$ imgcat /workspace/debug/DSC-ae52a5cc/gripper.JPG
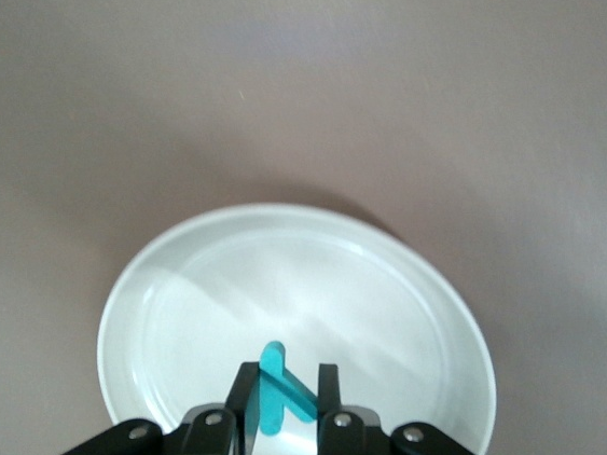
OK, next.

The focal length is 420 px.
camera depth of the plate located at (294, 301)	20.8 cm
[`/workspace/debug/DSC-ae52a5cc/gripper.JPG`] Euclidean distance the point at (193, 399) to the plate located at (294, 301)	8.8 cm
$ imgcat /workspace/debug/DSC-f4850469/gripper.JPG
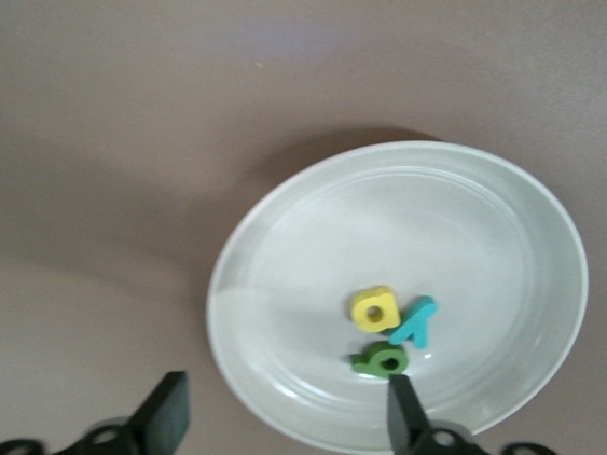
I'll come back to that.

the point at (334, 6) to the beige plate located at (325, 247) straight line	11.4 cm
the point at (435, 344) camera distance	24.7 cm
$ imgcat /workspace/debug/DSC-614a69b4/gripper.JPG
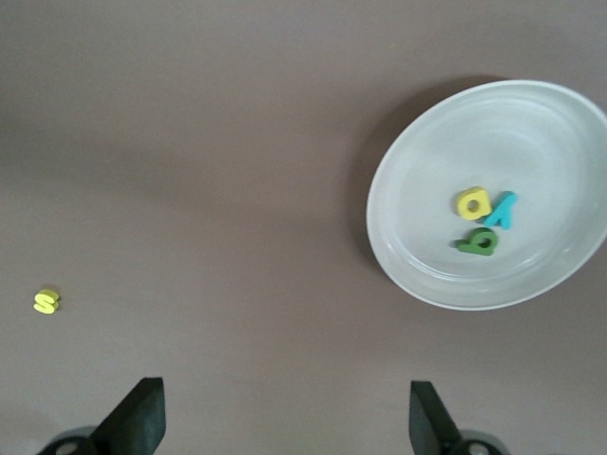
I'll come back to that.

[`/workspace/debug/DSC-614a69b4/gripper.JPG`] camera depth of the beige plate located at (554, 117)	30.1 cm
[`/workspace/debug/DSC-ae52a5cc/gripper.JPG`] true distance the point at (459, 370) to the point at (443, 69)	13.6 cm
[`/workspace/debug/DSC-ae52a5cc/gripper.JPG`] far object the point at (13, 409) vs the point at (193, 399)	the point at (13, 409)
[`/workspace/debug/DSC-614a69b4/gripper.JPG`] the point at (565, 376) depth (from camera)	43.1 cm
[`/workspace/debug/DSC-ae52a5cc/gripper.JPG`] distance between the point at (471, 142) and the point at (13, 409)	31.9 cm
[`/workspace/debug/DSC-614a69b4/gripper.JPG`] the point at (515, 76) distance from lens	30.1 cm
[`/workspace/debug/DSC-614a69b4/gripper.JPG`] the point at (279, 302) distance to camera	41.0 cm
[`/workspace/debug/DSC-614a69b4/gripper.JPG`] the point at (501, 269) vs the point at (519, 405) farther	the point at (519, 405)
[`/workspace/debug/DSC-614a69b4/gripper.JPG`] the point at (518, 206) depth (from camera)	34.2 cm
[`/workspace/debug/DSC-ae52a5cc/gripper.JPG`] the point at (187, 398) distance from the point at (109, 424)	6.8 cm
